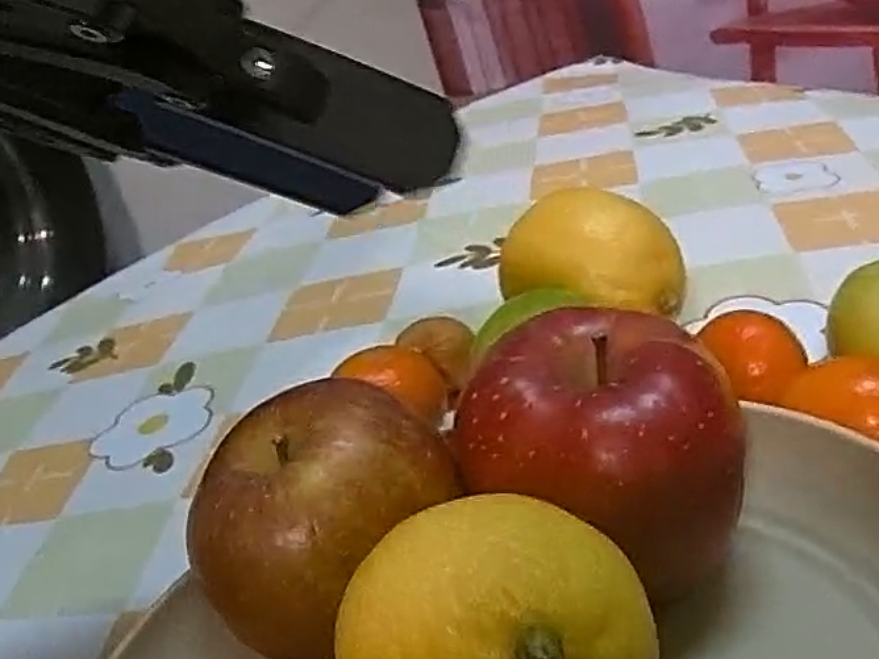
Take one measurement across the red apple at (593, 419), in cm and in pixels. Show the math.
Actual span ≈ 6.3 cm
Edges: (486, 355), (740, 508)
Apparent span = sqrt((740 - 486)^2 + (508 - 355)^2) = 297 px
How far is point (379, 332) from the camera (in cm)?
39.5
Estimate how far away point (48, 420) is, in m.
0.417
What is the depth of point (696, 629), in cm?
21.1
